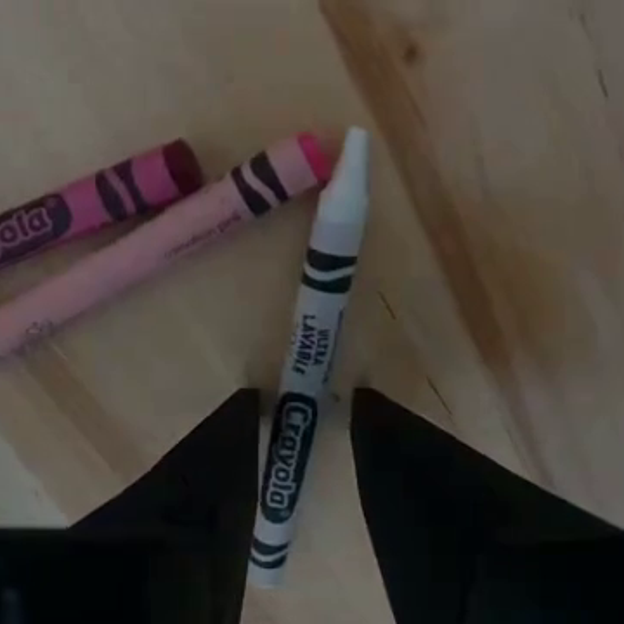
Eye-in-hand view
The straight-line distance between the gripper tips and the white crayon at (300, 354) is 0.7 inches.
